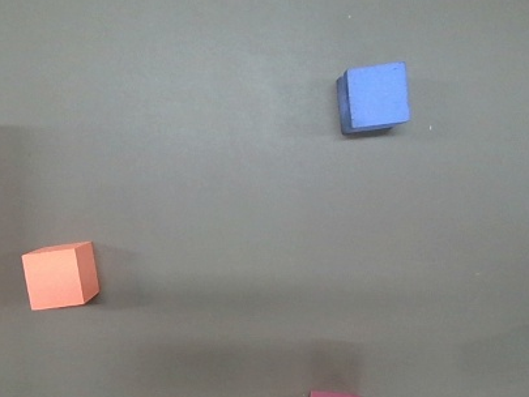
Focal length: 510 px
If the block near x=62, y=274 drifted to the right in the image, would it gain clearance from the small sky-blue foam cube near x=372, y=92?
no
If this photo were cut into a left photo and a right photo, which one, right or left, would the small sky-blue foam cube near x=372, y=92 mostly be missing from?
left
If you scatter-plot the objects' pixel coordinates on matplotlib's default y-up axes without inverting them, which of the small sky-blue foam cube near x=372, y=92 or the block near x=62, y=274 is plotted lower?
the small sky-blue foam cube
